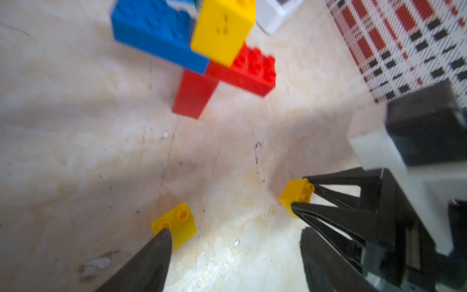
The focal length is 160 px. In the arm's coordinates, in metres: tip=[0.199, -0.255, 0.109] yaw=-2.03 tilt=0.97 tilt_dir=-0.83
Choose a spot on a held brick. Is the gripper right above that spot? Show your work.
Held brick: at (295, 194)
Spot straight below the gripper: (198, 230)
Error right in the image ~ 0.102 m
Error up in the image ~ 0.034 m
Image right, in the arm's axes = (cos(yaw), sin(yaw)) = (cos(-2.03), sin(-2.03)) = (-0.443, -0.896)
Image up, in the arm's axes = (-sin(yaw), cos(yaw)) = (0.896, -0.443)
Move = error right * image right + error up * image up = 0.102 * (-0.443, -0.896) + 0.034 * (0.896, -0.443) = (-0.015, -0.106) m
New position = tip + move = (0.199, -0.255) + (-0.015, -0.106) = (0.184, -0.361) m
Length of the move = sqrt((-0.015)**2 + (-0.106)**2) = 0.107 m
Lined up (within 0.02 m)? 0.107 >= 0.02, so no
